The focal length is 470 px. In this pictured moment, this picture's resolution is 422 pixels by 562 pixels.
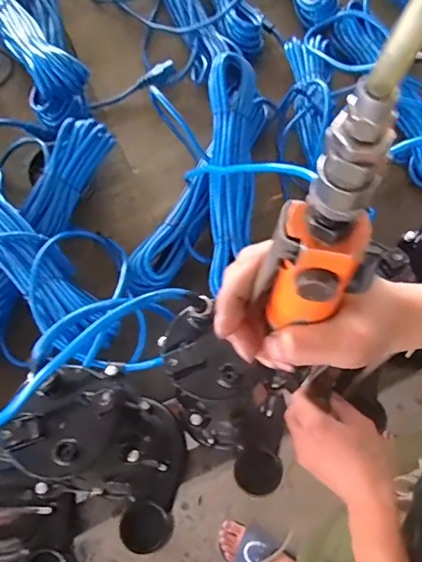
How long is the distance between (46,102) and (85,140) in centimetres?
11.4

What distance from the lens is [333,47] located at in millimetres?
809

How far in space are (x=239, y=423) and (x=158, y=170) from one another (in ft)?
1.34

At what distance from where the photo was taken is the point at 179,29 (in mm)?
824

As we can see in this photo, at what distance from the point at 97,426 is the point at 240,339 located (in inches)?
5.91

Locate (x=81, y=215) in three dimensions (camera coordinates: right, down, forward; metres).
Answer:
(-0.185, -0.091, 0.728)

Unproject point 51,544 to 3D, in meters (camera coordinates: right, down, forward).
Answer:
(-0.174, 0.289, 0.507)

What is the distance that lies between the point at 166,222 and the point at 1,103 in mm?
363

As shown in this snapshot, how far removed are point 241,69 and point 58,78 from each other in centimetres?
25.0

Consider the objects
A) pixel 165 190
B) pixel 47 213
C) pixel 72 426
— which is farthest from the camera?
pixel 165 190

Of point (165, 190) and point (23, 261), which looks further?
point (165, 190)

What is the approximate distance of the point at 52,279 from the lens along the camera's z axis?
590mm

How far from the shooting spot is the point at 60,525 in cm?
51.2

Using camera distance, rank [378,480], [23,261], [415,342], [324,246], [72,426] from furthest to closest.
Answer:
[23,261]
[378,480]
[72,426]
[415,342]
[324,246]

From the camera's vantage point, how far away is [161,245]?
630 mm

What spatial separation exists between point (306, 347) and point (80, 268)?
0.49m

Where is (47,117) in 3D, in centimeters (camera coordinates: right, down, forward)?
(-23.2, -23.1, 74.6)

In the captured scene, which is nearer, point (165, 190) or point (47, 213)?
point (47, 213)

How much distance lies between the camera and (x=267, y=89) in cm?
85.9

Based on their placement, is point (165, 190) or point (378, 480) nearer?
point (378, 480)

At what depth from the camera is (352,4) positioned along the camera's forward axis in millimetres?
794

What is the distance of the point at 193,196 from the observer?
63.9 cm

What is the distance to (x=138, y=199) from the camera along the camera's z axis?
2.410 feet
